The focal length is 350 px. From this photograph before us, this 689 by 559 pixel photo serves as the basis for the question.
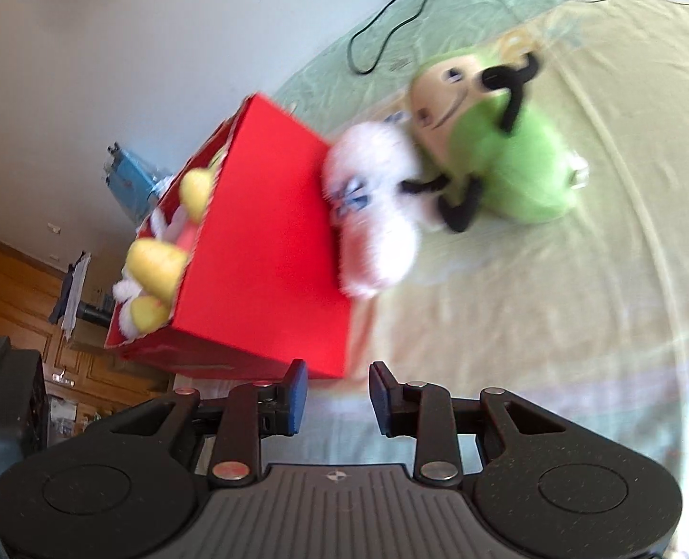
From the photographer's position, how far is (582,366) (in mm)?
133

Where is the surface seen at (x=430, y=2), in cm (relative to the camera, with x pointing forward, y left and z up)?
(36.4, -12.0, 38.0)

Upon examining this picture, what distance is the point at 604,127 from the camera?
0.16 meters

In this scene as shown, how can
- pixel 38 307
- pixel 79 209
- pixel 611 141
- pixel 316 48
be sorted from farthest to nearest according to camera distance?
pixel 38 307 > pixel 79 209 > pixel 316 48 > pixel 611 141

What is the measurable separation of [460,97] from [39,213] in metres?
1.93

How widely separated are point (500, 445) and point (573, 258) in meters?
0.13

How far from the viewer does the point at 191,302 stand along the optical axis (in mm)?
175

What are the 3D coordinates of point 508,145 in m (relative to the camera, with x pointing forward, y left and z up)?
(0.145, -0.077, 0.063)

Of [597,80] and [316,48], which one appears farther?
[316,48]

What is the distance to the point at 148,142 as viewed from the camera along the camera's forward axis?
0.84 meters

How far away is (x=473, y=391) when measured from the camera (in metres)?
0.17

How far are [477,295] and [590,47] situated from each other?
0.705ft

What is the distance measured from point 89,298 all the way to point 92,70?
880 mm

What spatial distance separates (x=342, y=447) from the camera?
0.714 feet

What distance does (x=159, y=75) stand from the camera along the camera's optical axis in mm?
629

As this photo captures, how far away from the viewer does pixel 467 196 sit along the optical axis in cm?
17.0

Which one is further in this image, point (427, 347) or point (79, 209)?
point (79, 209)

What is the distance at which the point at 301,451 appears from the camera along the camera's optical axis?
0.24 m

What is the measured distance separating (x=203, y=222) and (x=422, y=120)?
0.459ft

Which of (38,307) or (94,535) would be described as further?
(38,307)

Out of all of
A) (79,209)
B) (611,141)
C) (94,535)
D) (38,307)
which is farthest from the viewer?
(38,307)

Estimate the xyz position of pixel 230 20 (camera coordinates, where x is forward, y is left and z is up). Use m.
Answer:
(0.514, 0.214, 0.493)

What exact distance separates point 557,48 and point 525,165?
0.538 feet
